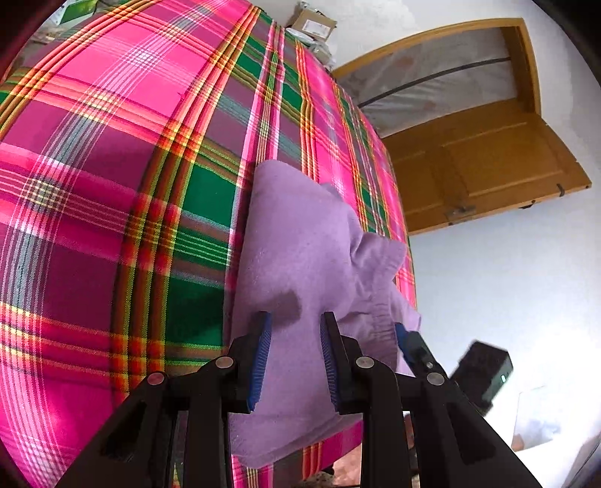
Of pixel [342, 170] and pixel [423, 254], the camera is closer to pixel [342, 170].
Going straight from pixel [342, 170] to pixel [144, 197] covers 28 cm.
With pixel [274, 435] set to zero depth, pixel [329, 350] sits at -3 cm.
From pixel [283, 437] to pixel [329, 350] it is 9 cm.
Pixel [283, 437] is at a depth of 13 cm.
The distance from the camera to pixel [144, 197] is 11 cm.
